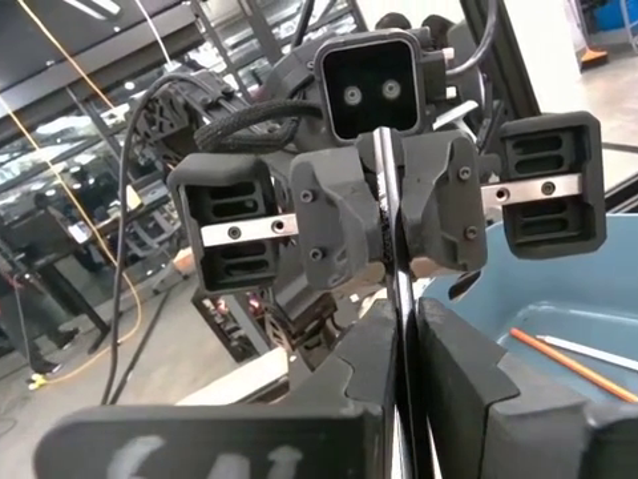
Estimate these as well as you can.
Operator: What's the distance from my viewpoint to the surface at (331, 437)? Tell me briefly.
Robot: The surface at (331, 437) has a depth from the camera of 4 centimetres.
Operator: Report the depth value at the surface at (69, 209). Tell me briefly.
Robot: The surface at (69, 209) is at a depth of 414 centimetres.
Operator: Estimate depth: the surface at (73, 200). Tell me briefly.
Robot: The camera is separated from the surface at (73, 200) by 411 centimetres.
